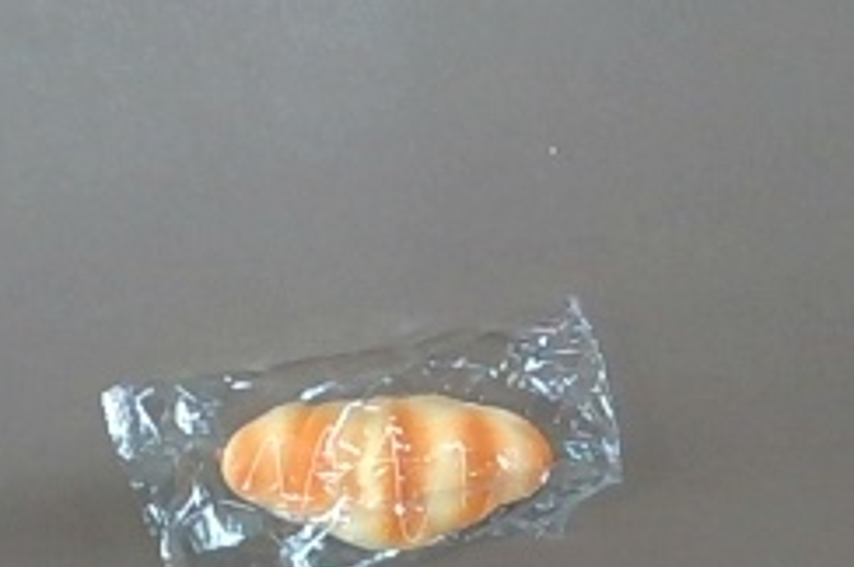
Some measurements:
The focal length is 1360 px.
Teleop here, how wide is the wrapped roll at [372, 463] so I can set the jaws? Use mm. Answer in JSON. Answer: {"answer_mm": 64}
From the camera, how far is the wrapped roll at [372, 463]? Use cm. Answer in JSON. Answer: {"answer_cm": 55.2}
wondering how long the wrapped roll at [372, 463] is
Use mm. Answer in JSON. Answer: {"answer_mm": 135}
